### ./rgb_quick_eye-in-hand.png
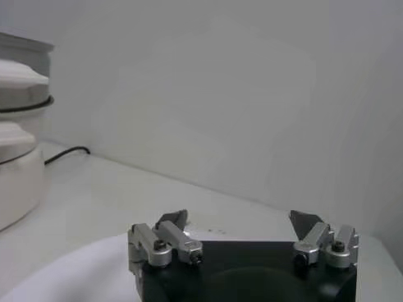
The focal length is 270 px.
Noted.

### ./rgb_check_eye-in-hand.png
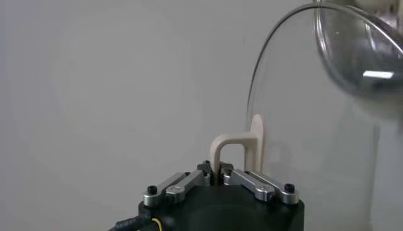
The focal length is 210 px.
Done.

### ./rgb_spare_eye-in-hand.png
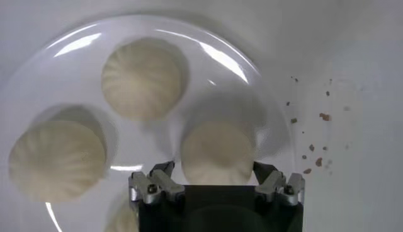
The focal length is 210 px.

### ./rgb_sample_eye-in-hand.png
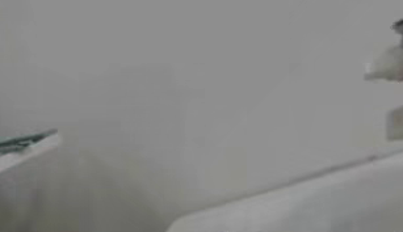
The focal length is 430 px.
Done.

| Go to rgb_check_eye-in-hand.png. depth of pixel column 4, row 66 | 60.2 centimeters |
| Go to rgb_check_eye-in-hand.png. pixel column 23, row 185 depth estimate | 70.3 centimeters |
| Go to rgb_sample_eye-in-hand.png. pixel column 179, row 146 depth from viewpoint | 77.0 centimeters |
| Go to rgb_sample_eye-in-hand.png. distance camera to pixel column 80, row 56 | 77.9 centimeters |
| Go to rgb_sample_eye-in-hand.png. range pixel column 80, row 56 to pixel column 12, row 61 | 12.1 centimeters |
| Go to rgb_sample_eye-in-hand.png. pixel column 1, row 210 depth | 88.9 centimeters |
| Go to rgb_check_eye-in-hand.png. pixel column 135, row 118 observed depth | 59.4 centimeters |
